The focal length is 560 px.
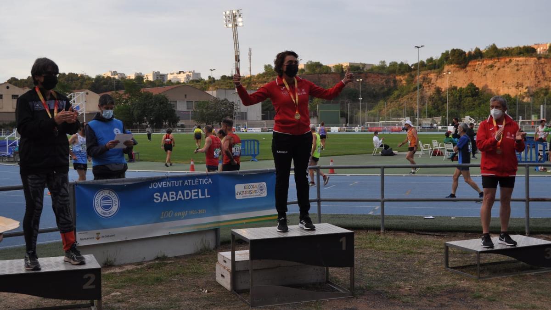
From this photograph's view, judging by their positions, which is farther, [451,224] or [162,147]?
[162,147]

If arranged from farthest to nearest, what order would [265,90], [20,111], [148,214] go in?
[148,214]
[265,90]
[20,111]

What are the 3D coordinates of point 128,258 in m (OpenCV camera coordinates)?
(-2.15, 1.51, 8.20)

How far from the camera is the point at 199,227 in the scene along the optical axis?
29.0ft

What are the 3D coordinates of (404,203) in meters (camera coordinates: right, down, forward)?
(3.32, 1.24, 14.42)

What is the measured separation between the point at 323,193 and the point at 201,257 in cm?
794

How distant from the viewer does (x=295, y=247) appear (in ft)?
20.4

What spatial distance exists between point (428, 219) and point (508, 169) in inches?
169

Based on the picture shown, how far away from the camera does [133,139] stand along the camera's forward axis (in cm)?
802

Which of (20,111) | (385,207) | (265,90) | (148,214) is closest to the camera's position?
(20,111)

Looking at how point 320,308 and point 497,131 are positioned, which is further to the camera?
point 497,131

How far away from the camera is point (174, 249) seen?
8656 mm

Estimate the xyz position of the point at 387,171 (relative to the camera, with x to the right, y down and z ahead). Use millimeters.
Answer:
(4688, 690, 23391)

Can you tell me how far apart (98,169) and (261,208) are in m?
2.83

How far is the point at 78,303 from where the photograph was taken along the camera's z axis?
20.1 feet

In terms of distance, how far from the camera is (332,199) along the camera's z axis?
1001 centimetres

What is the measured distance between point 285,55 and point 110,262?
3996 mm

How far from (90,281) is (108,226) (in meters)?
2.63

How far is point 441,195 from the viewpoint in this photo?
15.7 m

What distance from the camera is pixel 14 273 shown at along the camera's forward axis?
202 inches

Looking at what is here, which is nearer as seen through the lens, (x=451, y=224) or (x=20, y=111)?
(x=20, y=111)

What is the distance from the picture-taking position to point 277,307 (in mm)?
6055

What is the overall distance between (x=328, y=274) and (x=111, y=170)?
11.5 ft
